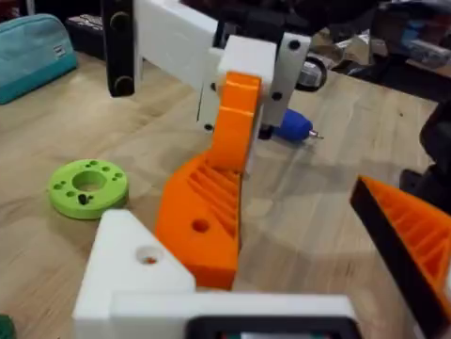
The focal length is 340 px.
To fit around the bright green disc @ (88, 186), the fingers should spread 0.08 m.
